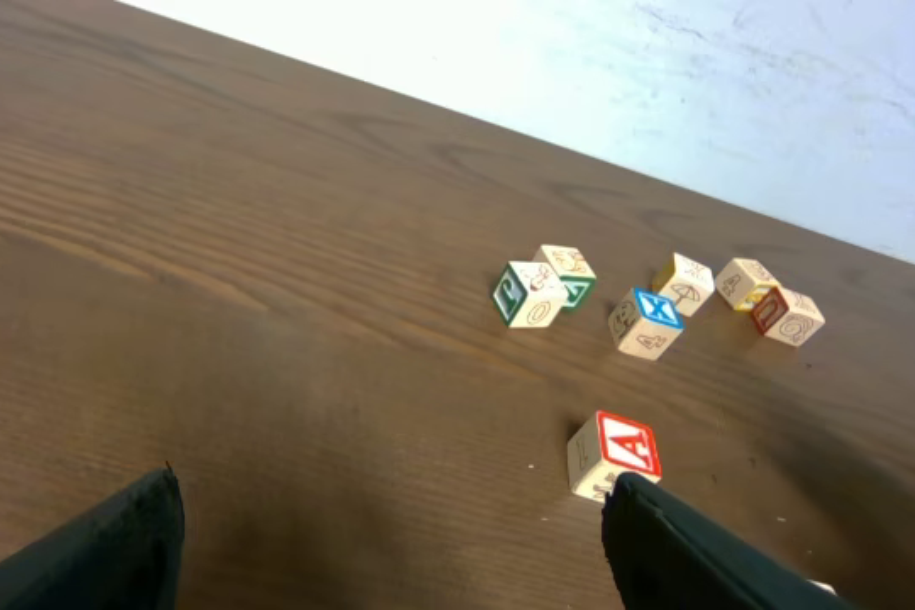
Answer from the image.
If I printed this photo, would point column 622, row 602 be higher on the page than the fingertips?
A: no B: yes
A
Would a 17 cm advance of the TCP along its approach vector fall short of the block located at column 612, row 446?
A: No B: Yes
A
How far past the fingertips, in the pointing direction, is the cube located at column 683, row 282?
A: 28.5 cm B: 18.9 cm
A
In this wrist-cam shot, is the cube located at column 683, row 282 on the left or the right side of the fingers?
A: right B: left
A
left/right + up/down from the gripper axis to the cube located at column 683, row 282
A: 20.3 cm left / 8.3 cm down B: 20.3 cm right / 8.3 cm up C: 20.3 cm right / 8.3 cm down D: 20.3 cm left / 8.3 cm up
C
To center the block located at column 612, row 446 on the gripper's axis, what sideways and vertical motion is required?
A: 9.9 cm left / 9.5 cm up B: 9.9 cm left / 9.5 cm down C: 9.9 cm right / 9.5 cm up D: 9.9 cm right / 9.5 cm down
D
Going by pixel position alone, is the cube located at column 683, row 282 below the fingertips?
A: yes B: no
B
